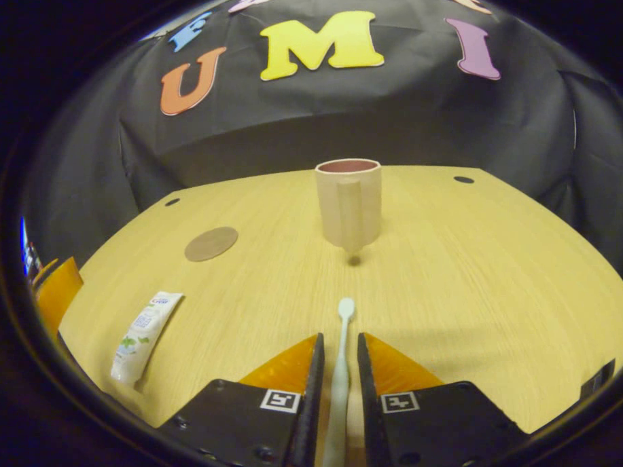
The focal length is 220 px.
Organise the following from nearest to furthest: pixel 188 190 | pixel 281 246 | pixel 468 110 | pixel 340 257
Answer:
pixel 340 257
pixel 281 246
pixel 468 110
pixel 188 190

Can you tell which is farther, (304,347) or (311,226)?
(311,226)

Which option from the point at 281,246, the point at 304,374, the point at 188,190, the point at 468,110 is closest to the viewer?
the point at 304,374

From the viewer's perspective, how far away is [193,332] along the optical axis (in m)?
0.169

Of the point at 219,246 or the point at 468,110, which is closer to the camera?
the point at 219,246

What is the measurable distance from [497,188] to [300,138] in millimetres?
551

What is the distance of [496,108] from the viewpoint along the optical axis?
1.176 feet

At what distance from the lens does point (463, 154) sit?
19.63 inches

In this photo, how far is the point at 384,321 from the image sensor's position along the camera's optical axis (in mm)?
158

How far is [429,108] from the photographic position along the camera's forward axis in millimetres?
442

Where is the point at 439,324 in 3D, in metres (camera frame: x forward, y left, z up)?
(0.141, -0.103, -0.086)

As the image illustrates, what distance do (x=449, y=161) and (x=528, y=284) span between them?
531 mm

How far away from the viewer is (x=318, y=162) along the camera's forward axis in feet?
2.015

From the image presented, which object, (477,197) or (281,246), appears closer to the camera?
(281,246)

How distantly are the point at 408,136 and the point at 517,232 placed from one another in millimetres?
430

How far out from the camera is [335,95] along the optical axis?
18.86 inches

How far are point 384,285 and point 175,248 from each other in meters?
0.339

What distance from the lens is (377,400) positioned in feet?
0.196

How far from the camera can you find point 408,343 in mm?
134

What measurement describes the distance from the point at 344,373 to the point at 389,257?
0.153m

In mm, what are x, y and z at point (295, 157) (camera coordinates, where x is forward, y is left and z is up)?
(613, 53, 257)

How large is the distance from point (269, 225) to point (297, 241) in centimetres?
7.6

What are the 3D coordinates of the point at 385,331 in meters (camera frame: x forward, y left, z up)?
(0.149, -0.056, -0.089)
